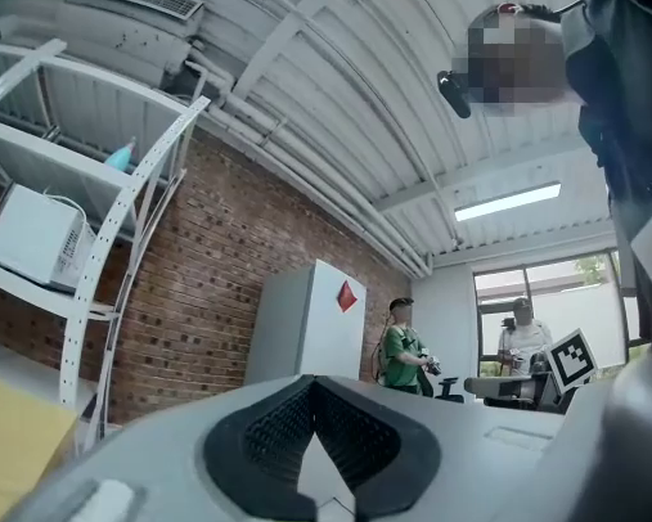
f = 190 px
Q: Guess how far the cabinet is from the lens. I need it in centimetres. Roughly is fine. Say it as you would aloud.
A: eighty-nine centimetres
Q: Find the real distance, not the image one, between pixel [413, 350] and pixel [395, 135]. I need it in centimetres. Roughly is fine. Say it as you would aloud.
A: two hundred seven centimetres
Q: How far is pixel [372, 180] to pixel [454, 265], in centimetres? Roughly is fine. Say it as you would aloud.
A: two hundred thirty-three centimetres
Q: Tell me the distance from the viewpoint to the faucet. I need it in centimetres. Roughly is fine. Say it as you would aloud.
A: faucet not visible
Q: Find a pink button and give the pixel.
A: not in frame
